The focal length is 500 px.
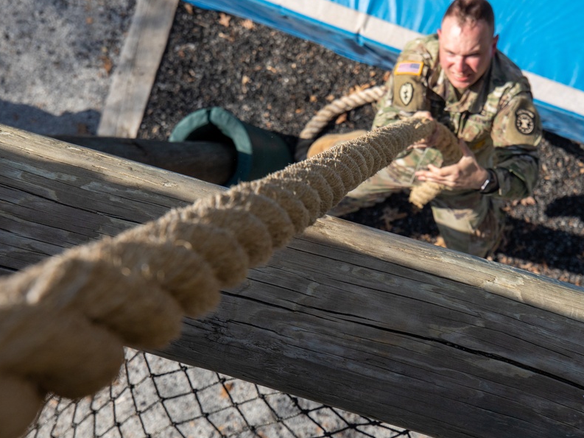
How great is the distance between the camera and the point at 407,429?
127cm

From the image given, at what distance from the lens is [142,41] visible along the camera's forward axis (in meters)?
4.36

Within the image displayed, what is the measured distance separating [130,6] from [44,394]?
4529 mm

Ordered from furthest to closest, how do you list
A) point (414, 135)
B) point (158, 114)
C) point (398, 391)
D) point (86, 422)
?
1. point (158, 114)
2. point (86, 422)
3. point (414, 135)
4. point (398, 391)

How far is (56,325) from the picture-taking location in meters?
0.51

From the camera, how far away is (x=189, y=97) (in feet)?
14.3

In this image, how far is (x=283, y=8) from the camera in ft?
12.6

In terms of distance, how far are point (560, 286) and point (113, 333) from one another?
3.96ft

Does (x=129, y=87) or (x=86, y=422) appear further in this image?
(x=129, y=87)

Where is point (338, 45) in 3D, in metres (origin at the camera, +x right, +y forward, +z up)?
(0.38, 4.12, 1.44)

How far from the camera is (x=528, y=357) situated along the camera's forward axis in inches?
47.7

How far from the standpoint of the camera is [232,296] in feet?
3.93

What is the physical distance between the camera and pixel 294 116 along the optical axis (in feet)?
14.3

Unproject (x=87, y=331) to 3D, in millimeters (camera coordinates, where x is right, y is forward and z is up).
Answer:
(-229, 551, -126)

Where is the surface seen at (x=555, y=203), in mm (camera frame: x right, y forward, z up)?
(2163, 4167, 128)

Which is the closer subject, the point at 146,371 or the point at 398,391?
the point at 398,391

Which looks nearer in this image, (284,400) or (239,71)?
(284,400)

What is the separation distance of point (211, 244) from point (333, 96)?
3.87 meters

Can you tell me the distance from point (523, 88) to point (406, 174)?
91cm

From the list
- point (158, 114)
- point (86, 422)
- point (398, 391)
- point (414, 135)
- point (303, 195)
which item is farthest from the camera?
point (158, 114)

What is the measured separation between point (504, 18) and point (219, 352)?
3.60 meters

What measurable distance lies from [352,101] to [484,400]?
3.22m

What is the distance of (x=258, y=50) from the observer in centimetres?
442
